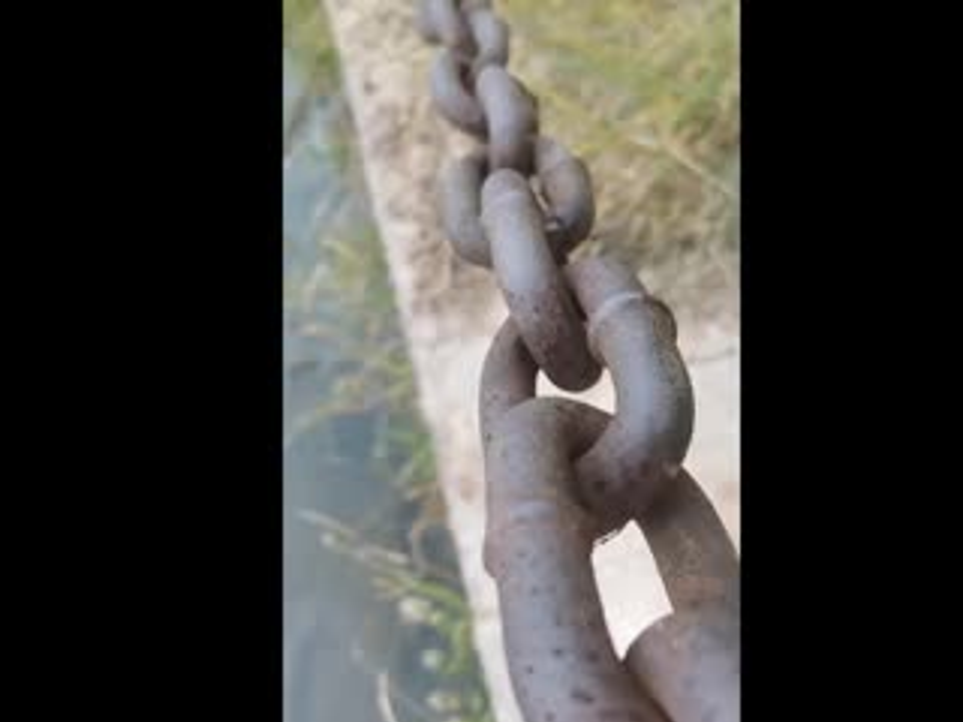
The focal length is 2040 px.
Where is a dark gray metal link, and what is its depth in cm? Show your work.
Position in the image: (636, 389)
Edge pixels: (618, 263), (642, 509)
Apparent size = sqrt((642 - 618)^2 + (509 - 263)^2) = 247 px
Real size ≈ 7.0 cm
Distance from the camera = focal length * real size / apparent size = 2040 * 7.0 / 247 = 57.8 cm
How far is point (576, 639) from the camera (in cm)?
51.8
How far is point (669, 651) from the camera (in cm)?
52.4
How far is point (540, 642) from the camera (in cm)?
51.9
